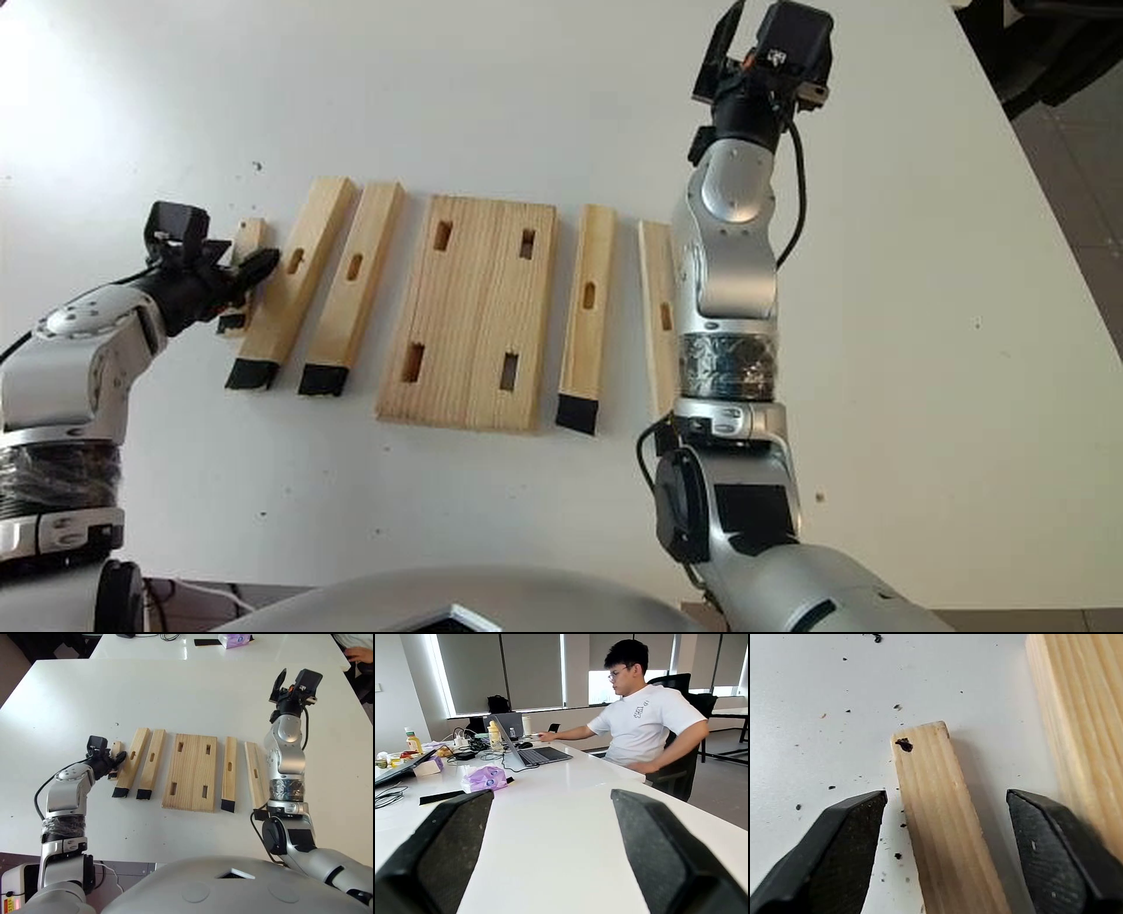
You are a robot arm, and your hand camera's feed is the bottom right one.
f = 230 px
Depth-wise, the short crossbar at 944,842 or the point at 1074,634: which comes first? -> The short crossbar at 944,842
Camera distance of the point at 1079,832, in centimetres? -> 6.1 centimetres
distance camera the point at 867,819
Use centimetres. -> 8.2 centimetres
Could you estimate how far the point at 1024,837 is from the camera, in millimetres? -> 80 millimetres
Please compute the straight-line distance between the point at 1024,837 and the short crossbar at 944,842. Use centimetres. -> 2.9 centimetres
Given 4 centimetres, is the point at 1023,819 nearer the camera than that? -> Nope
